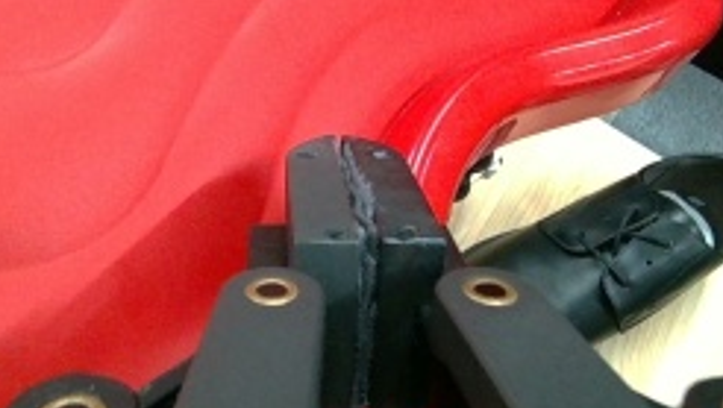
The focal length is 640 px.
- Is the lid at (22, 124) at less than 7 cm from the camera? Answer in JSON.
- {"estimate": false}
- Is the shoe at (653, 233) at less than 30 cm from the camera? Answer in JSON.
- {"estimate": false}
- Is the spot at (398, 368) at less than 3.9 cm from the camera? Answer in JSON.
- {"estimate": false}
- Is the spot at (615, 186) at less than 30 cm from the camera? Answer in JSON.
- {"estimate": false}
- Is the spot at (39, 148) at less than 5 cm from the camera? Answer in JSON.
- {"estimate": false}
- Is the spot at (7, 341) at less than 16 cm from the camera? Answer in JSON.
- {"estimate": true}
